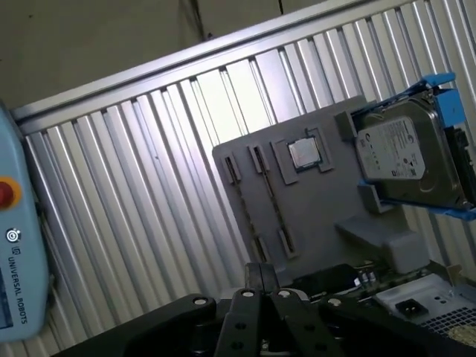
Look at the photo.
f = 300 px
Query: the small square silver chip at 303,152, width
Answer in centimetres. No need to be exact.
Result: 3 cm
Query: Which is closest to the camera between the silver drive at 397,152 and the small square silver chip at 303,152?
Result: the silver drive
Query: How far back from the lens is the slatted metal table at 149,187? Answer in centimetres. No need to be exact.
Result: 37 cm
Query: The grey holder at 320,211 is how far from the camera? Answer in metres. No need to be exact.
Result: 0.37 m
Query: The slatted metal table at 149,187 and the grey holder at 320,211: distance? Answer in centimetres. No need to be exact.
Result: 22 cm
